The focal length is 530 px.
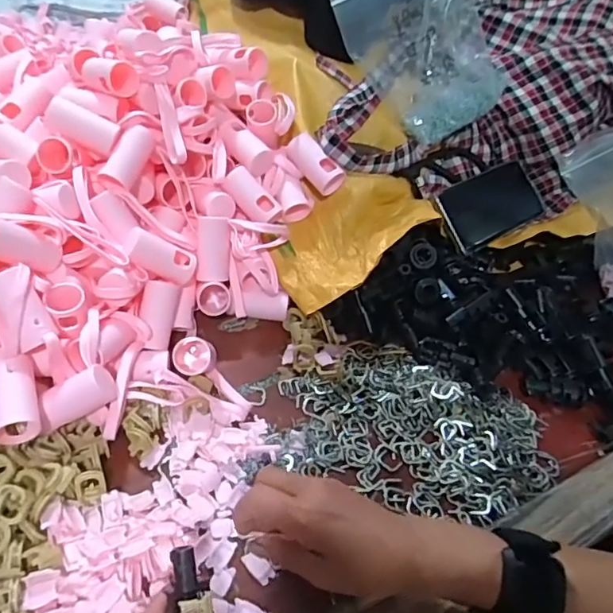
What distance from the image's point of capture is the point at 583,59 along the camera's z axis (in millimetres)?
618

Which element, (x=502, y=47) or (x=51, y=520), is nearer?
(x=51, y=520)

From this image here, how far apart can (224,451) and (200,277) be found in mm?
167

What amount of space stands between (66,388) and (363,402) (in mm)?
255

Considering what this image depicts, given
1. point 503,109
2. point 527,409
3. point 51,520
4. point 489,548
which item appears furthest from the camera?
point 503,109

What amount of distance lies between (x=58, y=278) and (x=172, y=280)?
9.7 cm

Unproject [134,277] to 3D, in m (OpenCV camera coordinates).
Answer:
(-0.153, -0.025, 0.464)

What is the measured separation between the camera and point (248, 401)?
0.481m

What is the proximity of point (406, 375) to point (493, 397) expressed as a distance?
0.081 meters

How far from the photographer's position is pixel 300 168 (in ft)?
1.771

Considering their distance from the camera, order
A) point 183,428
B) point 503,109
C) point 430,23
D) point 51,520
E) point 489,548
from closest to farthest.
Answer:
1. point 489,548
2. point 51,520
3. point 183,428
4. point 430,23
5. point 503,109

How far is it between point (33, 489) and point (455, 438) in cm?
34.4

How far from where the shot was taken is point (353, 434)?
0.471 metres

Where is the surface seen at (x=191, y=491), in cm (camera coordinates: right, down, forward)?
(-9.0, 14.4, 41.2)

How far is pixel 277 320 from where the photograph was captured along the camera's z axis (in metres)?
0.538

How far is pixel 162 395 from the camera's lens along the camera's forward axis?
45.6 centimetres

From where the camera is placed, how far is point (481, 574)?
0.319 m

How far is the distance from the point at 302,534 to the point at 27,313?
0.253 metres

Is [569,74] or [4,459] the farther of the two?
[569,74]

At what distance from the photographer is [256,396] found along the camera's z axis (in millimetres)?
486

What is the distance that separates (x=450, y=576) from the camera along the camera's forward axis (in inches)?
12.52

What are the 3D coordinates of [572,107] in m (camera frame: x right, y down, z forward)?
(0.305, -0.229, 0.625)
